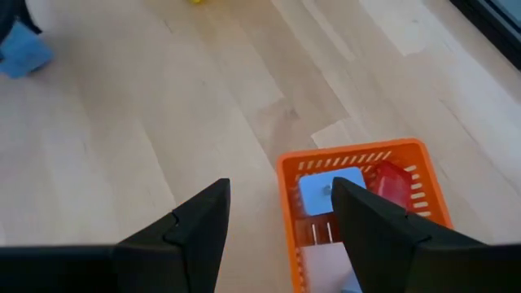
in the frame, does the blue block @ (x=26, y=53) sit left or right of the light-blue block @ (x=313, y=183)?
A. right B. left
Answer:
B
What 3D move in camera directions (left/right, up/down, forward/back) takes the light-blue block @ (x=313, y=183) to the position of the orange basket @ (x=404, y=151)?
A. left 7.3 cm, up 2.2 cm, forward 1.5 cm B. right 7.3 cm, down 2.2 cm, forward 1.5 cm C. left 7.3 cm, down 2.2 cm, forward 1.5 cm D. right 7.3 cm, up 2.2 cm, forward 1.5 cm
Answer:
D
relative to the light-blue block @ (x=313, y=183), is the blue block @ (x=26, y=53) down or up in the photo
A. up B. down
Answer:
A
